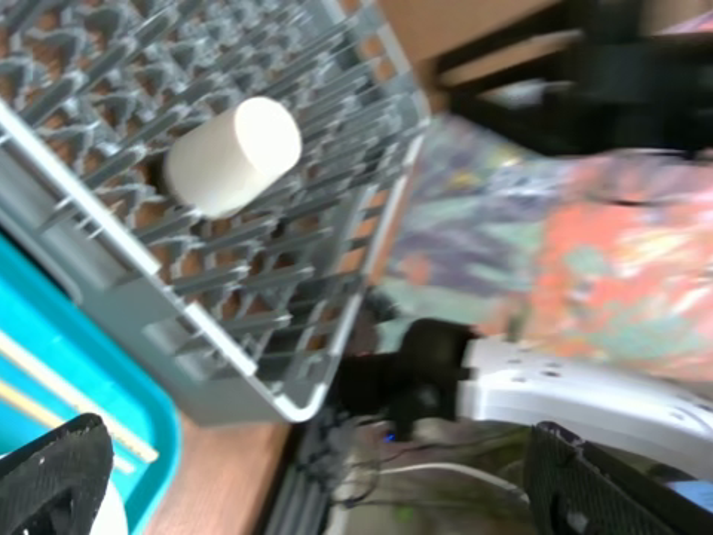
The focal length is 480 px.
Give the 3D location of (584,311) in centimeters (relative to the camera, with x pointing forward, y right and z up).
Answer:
(109.4, 49.7, -9.6)

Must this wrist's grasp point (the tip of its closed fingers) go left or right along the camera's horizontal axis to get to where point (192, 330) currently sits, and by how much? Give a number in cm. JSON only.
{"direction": "left", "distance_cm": 10.0}

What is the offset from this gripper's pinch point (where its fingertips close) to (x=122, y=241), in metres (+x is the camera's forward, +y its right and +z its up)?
(0.163, -0.121, 0.048)

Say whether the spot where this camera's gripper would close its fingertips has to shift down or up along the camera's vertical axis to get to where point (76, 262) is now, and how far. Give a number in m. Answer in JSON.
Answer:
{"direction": "up", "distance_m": 0.037}

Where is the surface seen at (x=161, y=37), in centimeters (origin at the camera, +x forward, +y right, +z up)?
(41.4, -17.4, 20.4)

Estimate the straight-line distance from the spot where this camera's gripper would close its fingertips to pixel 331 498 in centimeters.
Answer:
41.9

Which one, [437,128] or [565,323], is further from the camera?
[565,323]

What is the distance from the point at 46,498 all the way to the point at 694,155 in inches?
11.89

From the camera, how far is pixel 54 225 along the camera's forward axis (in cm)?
26.6

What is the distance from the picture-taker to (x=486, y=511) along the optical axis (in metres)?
1.55

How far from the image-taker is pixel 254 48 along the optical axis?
20.37 inches

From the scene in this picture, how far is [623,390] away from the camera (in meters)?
0.38

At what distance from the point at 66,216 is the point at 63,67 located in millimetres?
159

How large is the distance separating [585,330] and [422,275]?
0.39 metres

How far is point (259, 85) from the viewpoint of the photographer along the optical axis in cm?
51.9

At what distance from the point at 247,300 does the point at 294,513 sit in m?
0.20

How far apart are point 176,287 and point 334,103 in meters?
0.33

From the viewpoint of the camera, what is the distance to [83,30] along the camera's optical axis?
1.199ft

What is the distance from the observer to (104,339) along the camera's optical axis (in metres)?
0.32

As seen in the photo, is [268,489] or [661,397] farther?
[268,489]

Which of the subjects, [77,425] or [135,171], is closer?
[77,425]

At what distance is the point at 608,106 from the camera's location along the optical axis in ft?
0.75

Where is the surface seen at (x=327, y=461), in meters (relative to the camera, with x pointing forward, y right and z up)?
(0.465, -0.029, -0.188)

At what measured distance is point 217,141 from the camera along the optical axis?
13.26 inches

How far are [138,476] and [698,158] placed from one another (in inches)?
15.68

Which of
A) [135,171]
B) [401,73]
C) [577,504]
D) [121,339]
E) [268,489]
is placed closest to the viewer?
[577,504]

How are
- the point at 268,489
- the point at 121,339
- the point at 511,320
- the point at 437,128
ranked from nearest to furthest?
the point at 121,339 → the point at 268,489 → the point at 437,128 → the point at 511,320
